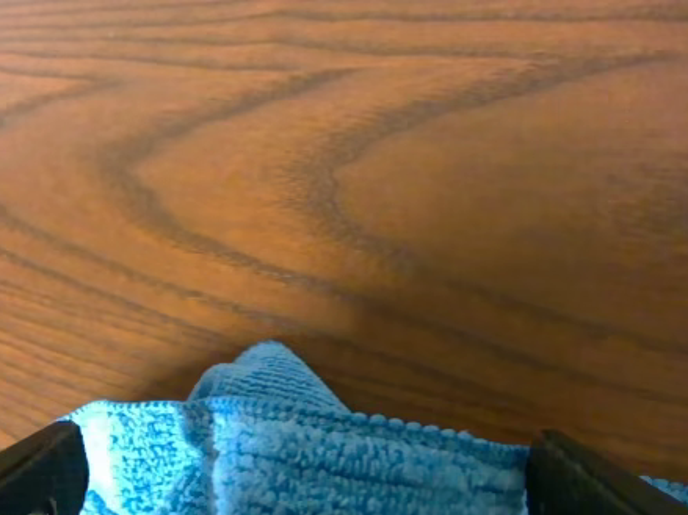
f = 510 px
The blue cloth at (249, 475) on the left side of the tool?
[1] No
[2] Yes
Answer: 2
